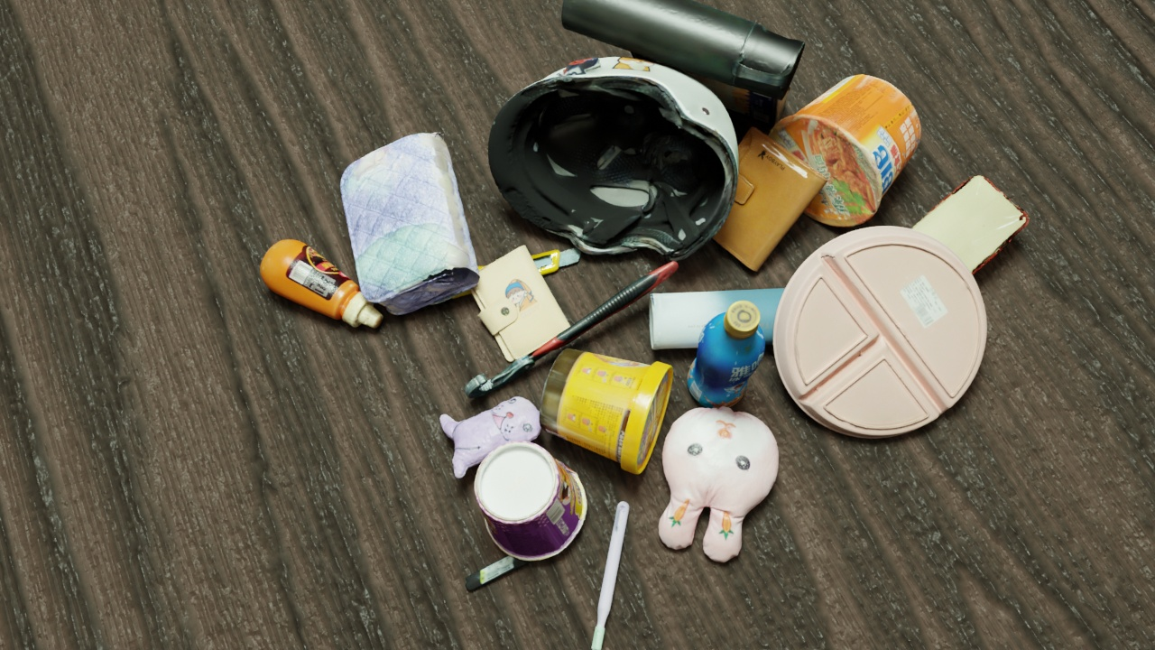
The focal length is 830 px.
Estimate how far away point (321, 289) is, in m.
0.927
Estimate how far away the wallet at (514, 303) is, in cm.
95.3
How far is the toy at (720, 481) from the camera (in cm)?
87.1
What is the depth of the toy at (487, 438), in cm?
89.1
